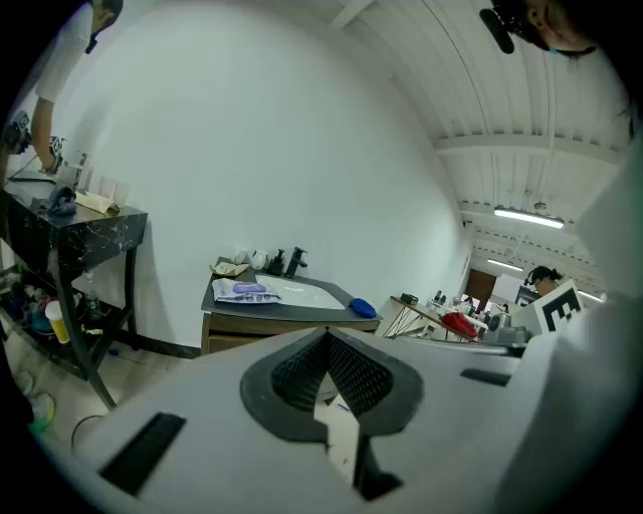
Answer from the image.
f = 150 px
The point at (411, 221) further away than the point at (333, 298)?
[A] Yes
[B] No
A
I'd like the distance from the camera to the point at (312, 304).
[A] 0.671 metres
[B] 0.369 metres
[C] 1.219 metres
A
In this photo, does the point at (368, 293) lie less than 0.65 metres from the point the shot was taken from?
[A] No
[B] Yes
A
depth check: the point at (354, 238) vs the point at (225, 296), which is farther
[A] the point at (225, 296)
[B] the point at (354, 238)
B
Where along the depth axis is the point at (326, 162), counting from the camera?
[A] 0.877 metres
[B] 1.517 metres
A
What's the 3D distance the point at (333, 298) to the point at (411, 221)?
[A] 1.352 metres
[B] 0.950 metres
A
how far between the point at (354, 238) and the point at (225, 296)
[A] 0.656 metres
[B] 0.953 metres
B
